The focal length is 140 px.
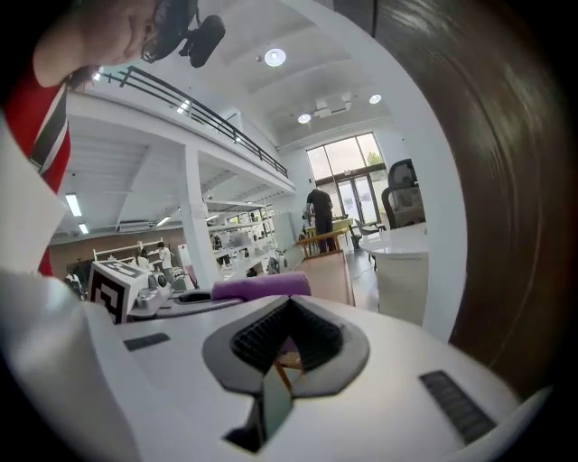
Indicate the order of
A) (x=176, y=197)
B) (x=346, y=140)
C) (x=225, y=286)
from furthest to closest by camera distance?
1. (x=346, y=140)
2. (x=176, y=197)
3. (x=225, y=286)

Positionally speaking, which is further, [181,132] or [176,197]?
[176,197]

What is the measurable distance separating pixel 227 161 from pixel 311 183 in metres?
4.025

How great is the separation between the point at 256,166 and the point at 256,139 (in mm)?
1801

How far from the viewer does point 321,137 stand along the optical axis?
16.984 feet

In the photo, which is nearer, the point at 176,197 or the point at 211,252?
the point at 211,252

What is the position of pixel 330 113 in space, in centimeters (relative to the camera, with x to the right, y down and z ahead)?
(153.0, -440.2, 412.4)

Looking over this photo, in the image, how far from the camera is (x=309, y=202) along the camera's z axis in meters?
2.721

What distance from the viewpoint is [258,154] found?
3832mm

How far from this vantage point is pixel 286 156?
5689 mm

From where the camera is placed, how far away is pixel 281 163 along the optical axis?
576.0cm

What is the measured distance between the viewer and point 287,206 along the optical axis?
5.872 meters

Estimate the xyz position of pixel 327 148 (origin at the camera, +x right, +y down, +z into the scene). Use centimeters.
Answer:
(169.5, -363.6, 548.7)

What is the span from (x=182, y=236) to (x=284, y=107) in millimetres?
7155

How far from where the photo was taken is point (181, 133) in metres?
1.301

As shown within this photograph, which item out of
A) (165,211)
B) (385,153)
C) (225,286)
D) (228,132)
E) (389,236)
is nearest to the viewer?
(225,286)

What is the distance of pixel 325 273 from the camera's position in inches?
22.45

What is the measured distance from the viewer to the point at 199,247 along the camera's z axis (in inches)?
57.10

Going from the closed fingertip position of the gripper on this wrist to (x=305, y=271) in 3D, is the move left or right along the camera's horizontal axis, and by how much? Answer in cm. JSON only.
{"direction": "right", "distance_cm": 8.8}

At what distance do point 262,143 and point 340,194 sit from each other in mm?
3767

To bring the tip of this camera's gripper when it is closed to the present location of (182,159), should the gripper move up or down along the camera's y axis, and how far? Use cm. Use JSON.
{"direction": "up", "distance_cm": 97.5}

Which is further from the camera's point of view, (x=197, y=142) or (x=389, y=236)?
(x=197, y=142)

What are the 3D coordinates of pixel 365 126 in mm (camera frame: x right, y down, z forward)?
(3239, -4391, 4566)

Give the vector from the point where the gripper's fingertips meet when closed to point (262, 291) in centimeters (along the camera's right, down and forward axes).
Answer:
(-2.6, 2.4, 4.8)

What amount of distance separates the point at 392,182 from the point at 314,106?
567.0cm

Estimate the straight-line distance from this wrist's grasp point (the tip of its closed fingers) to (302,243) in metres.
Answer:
0.831

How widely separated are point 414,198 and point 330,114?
5.655 metres
